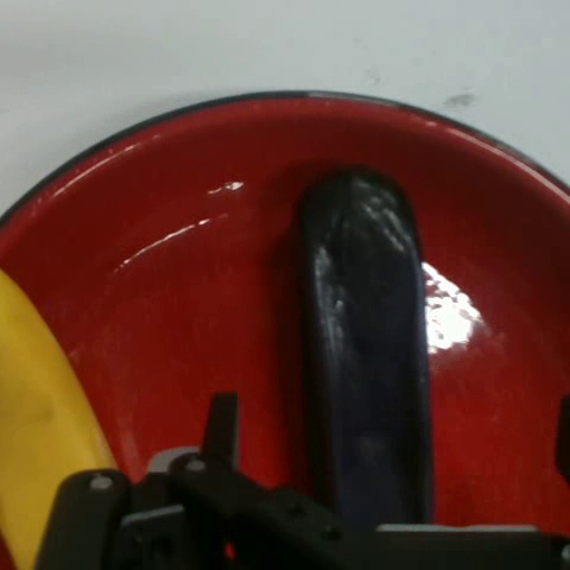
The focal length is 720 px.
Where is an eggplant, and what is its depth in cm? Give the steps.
Position in the image: (366, 343)
Edges: (305, 351), (427, 345)
Apparent span = √((427 − 305)² + (351 − 345)²) = 122 px
Physical span ≈ 3.9 cm
Depth = focal length × physical span ÷ apparent span = 720 × 3.9 ÷ 122 = 23.0 cm
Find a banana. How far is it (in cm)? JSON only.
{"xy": [4, 404], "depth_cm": 19.0}
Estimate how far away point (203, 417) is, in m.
0.247
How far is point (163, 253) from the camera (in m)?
0.258
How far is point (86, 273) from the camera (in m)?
0.249
